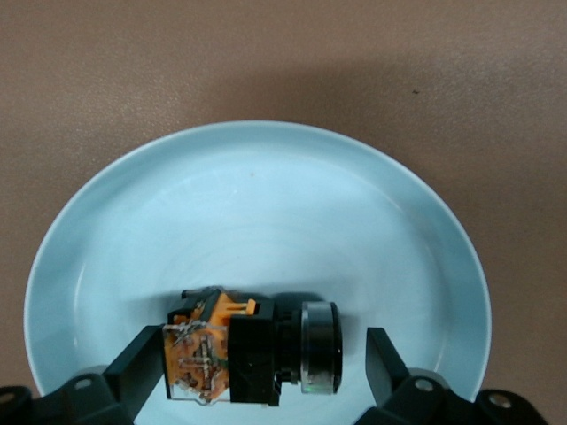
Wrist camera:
delta to the pale blue dish @ (x=265, y=177) (gripper frame): 0 centimeters right / 8 centimeters up / 2 centimeters back
the orange switch @ (x=252, y=350) depth (from camera): 12 centimeters
